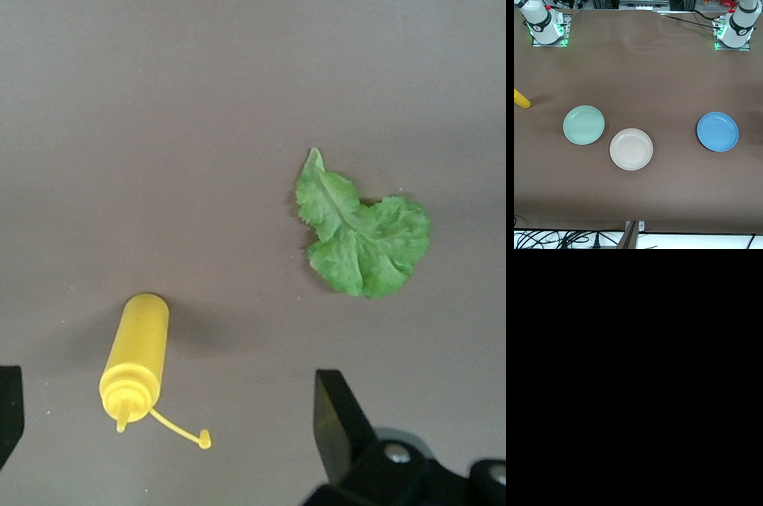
Q1. To get my fingers lined up with the leaf at (363,239), which way and how far do I move sideways?
A1. right by 17.0 cm

Q2. Advance the TCP 20 cm along its approach direction: would it remain short of the leaf at (363,239)?
A2. yes

